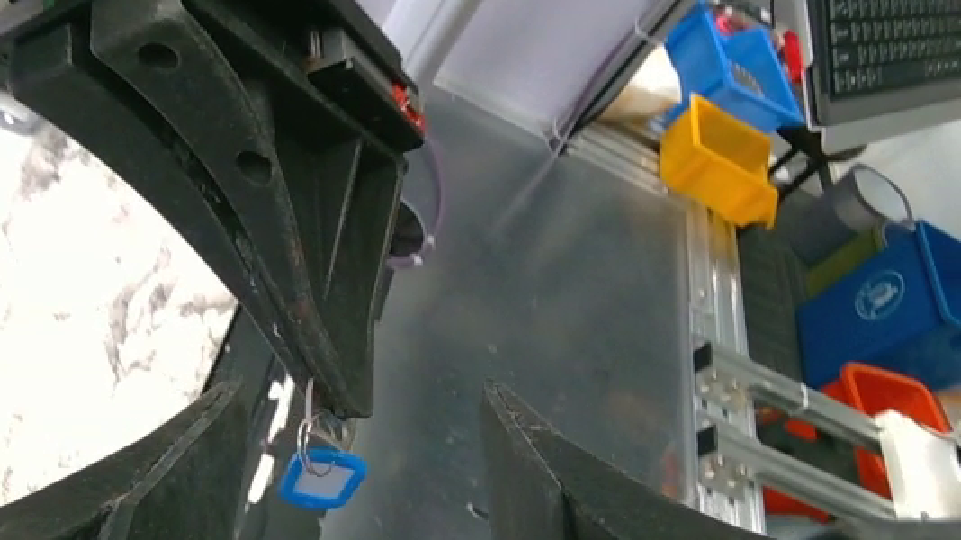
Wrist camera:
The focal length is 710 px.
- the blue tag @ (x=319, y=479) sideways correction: 0.016 meters to the left
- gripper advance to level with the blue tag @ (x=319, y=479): 0.016 meters
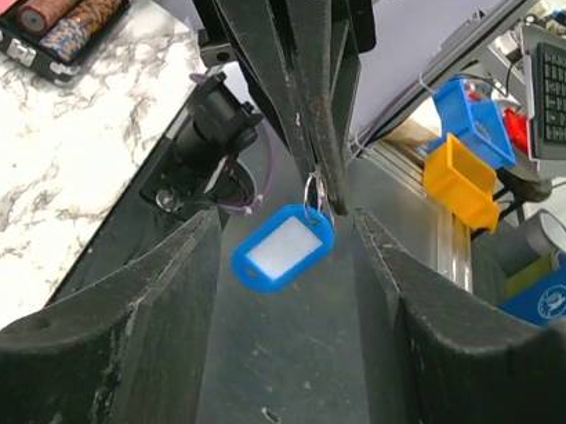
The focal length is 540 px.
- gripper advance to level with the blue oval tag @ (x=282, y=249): 0.010 meters
